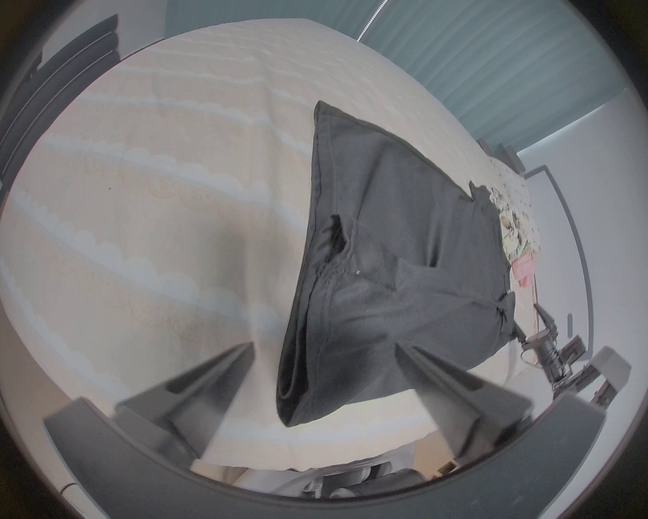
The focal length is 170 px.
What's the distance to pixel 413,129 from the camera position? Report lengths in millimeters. Somewhere near 287 mm.
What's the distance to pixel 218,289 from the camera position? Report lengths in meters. About 0.097 m.
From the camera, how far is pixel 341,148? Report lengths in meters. Looks like 0.165 m.
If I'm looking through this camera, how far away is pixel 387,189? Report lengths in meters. 0.181 m from the camera.
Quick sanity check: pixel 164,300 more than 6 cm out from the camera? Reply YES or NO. YES
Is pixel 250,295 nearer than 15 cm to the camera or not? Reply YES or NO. YES
